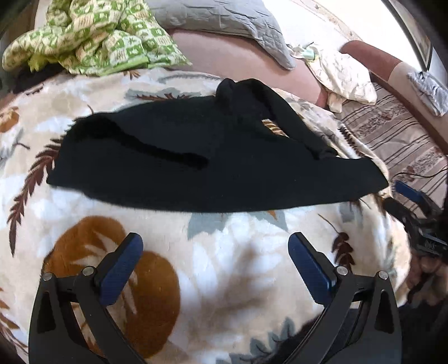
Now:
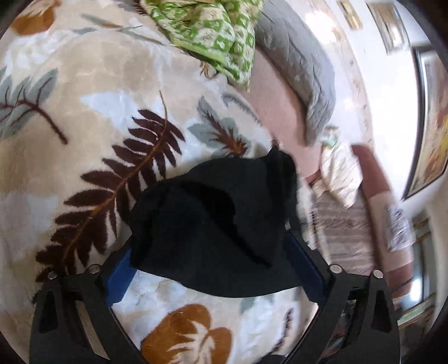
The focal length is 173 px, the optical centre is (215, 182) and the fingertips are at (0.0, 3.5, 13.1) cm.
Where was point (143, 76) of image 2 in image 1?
[68, 104]
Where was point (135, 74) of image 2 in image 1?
[61, 106]
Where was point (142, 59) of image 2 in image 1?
[60, 98]
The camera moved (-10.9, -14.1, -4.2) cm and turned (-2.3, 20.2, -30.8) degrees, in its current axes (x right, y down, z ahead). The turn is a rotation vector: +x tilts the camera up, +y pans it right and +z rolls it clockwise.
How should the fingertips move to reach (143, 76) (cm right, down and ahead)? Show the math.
Match in image 1: (68, 104)
Lens distortion: too large to triangulate
Depth ≈ 13.5 cm
Right of the camera ≈ -7.0 cm
Down from the camera ≈ -10.4 cm
Offset = (right, down, depth) − fingertips = (-7.0, -10.4, 13.5) − (0.0, 3.5, 13.1) = (-7.0, -13.9, 0.4) cm
Between the fingers? no
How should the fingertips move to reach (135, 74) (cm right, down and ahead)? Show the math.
Match in image 1: (61, 106)
Lens distortion: too large to triangulate
Depth ≈ 11.9 cm
Right of the camera ≈ -7.1 cm
Down from the camera ≈ -9.6 cm
Offset = (right, down, depth) − fingertips = (-7.1, -9.6, 11.9) − (0.0, 3.5, 13.1) = (-7.1, -13.1, -1.2) cm
Between the fingers? no
